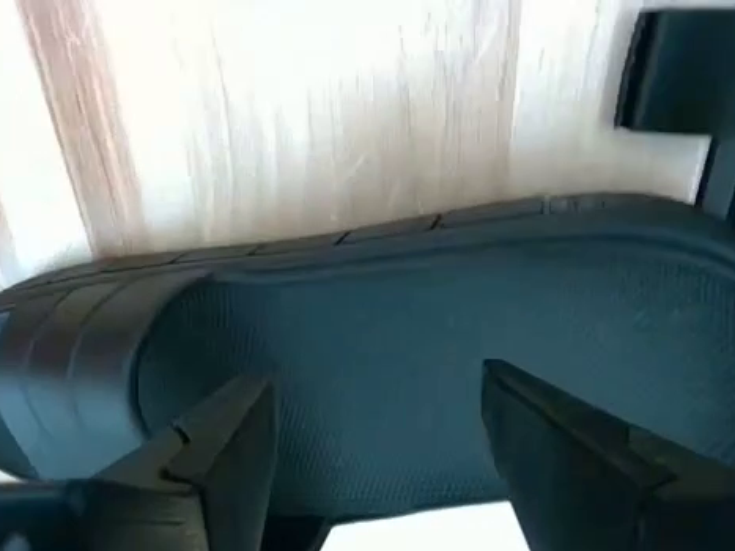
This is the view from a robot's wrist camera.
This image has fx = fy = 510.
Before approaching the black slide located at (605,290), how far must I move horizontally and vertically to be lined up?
Right: 0.05 m / up: 0.02 m.
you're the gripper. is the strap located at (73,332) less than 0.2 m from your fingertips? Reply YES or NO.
YES.
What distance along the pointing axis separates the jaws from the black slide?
0.01 m.
